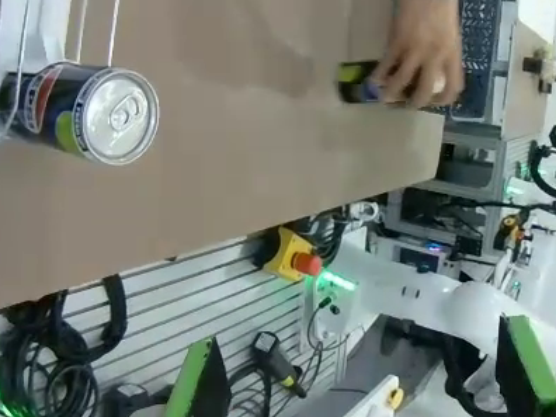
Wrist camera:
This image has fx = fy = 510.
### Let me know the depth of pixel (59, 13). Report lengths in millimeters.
367 millimeters

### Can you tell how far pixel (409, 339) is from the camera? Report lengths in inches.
152.2 inches

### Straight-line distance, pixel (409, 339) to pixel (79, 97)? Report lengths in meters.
3.936 meters

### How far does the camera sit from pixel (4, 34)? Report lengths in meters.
0.335 meters

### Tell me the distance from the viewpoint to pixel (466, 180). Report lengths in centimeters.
270.8 centimeters

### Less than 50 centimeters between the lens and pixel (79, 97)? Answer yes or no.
yes

